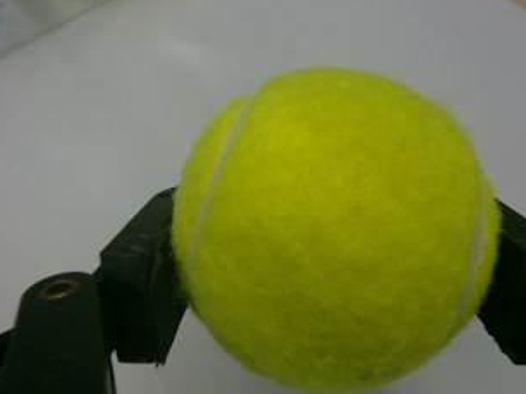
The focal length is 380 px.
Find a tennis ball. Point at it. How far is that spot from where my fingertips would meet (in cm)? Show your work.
Where the fingertips would meet: at (317, 209), depth ≈ 11.2 cm
Tennis ball: at (336, 217), depth ≈ 5.9 cm
Ahead = object depth - fingertip depth = 5.9 - 11.2 = -5.3 cm
Right of the fingertips ≈ -0.1 cm
Down from the fingertips ≈ -0.2 cm
Total distance = sqrt(ahead^2 + right^2 + down^2) = sqrt((-5.3)^2 + (-0.1)^2 + (-0.2)^2) = 5.3 cm
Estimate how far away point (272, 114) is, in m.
0.066
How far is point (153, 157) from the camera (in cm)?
19.3
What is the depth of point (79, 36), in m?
0.222
